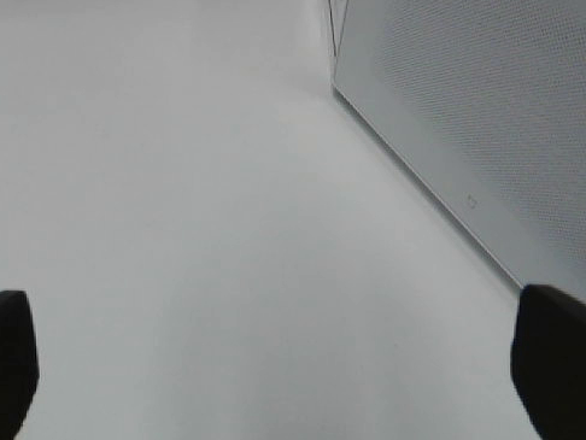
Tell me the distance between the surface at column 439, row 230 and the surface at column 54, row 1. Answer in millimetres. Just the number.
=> 437
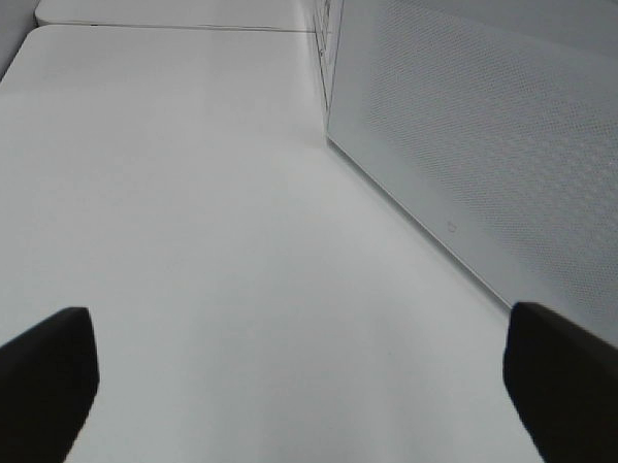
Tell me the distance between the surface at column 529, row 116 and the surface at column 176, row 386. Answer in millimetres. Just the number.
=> 287
